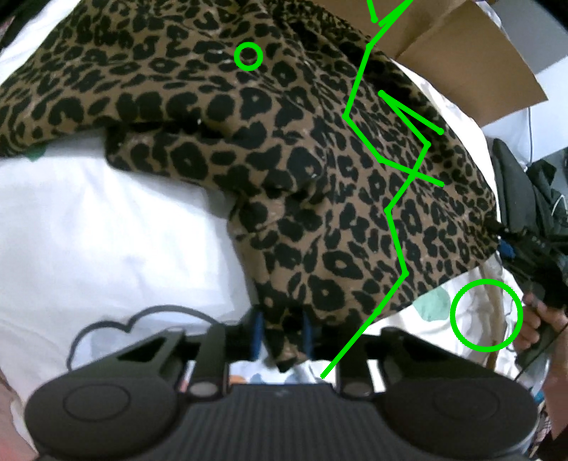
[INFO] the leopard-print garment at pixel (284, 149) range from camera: 14 cm
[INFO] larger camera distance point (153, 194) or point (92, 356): point (153, 194)
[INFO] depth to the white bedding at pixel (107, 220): 13 cm
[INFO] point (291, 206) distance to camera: 15 cm
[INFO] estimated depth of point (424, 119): 25 cm
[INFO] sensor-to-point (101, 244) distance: 13 cm
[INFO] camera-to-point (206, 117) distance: 13 cm
